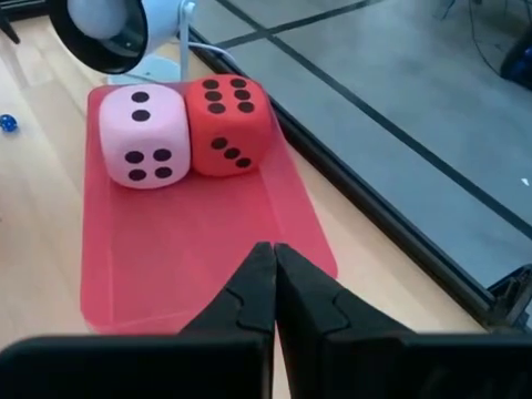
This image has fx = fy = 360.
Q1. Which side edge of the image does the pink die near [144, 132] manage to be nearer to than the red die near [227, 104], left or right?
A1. left

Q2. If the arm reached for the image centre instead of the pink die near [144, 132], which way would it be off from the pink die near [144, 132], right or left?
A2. right

